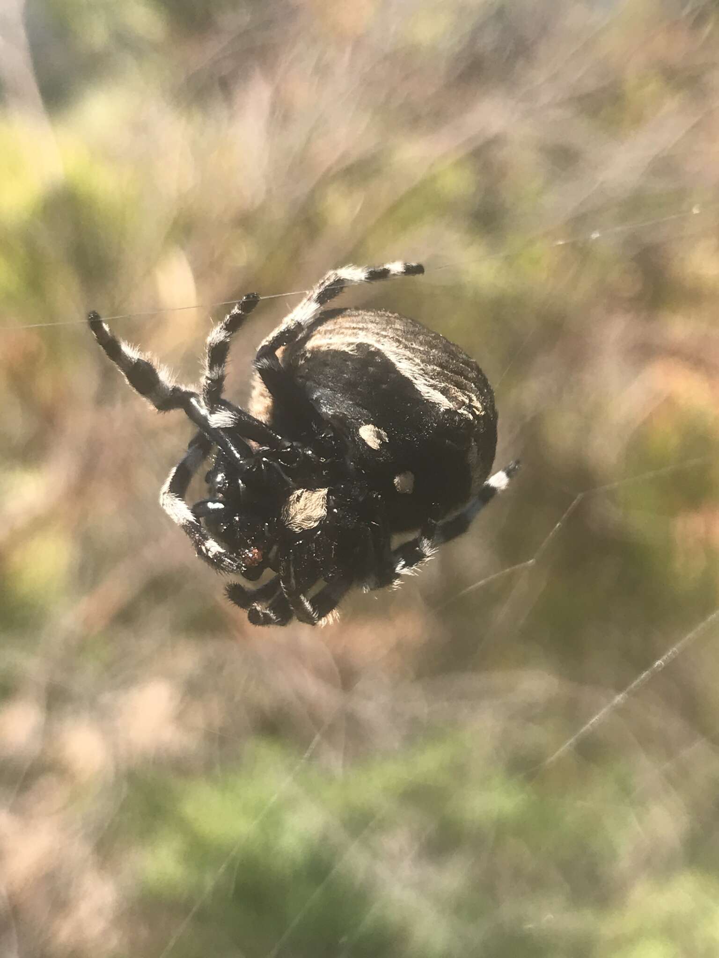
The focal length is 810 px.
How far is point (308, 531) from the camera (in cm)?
6.9
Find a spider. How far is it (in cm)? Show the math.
Pixel: (325, 450)
Endpoints: (160, 492), (494, 408)
Apparent span = sqrt((494 - 160)^2 + (492 - 408)^2) = 344 px
Physical span: about 2.8 cm
Distance = focal length * physical span / apparent span = 810 * 2.8 / 344 = 6.6 cm
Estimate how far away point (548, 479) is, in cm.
7.8
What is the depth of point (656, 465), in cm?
7.7
